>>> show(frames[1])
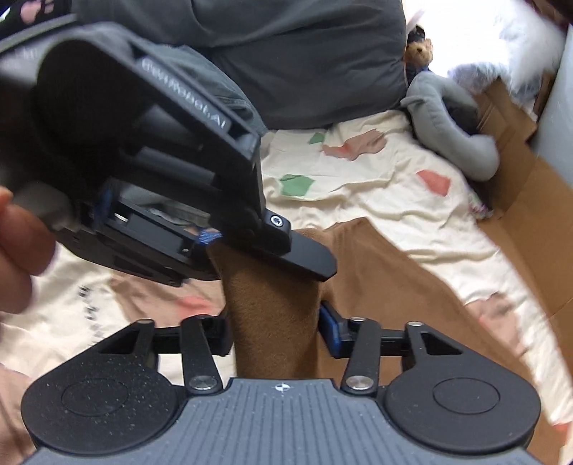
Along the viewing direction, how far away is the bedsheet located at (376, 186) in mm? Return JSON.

{"result_mm": 466}

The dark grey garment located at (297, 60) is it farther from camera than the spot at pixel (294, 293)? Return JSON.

{"result": true}

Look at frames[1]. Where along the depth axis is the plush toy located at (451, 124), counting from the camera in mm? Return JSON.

{"result_mm": 453}

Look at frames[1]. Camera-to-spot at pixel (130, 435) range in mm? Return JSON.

{"result_mm": 36}

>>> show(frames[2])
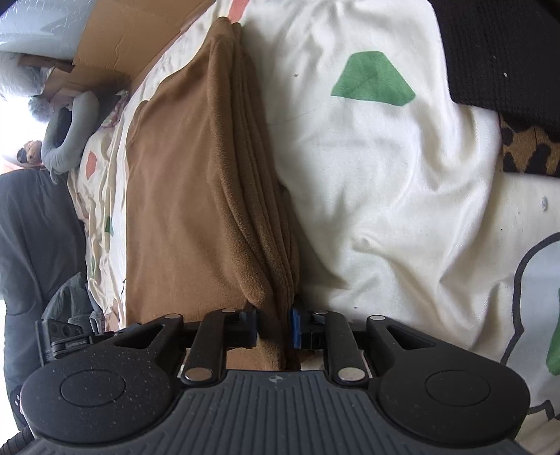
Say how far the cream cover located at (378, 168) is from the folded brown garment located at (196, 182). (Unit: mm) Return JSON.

{"result_mm": 142}

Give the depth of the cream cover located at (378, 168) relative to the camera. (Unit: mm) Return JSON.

{"result_mm": 129}

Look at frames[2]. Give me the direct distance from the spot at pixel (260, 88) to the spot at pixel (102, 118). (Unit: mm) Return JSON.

{"result_mm": 666}

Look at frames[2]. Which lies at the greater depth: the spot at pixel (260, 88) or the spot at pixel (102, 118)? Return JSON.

{"result": "spot at pixel (102, 118)"}

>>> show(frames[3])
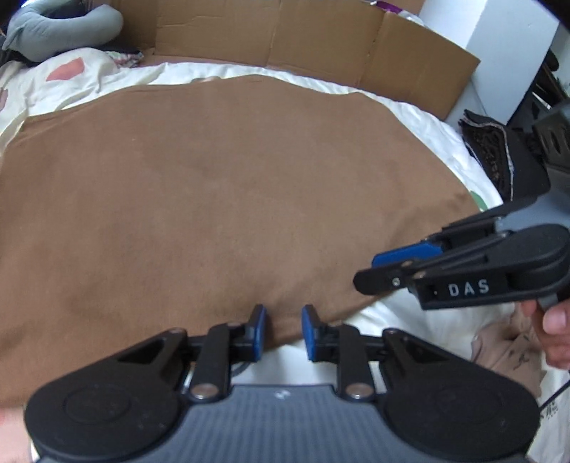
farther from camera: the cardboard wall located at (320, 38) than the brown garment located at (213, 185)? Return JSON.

{"result": true}

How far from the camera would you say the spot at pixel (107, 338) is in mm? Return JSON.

{"result_mm": 126}

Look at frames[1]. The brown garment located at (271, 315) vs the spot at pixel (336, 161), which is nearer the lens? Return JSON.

{"result": "brown garment located at (271, 315)"}

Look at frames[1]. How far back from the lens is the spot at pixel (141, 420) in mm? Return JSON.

{"result_mm": 42}

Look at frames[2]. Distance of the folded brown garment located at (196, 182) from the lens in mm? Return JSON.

{"result_mm": 206}

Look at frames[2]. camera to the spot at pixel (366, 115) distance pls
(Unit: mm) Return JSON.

{"result_mm": 135}

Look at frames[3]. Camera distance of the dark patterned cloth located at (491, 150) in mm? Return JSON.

{"result_mm": 351}

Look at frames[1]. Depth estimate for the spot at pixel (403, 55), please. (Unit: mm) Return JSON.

{"result_mm": 515}

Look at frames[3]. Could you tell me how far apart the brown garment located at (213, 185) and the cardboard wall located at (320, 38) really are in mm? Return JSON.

{"result_mm": 494}

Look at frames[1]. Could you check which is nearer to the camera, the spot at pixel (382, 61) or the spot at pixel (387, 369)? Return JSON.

{"result": "spot at pixel (387, 369)"}

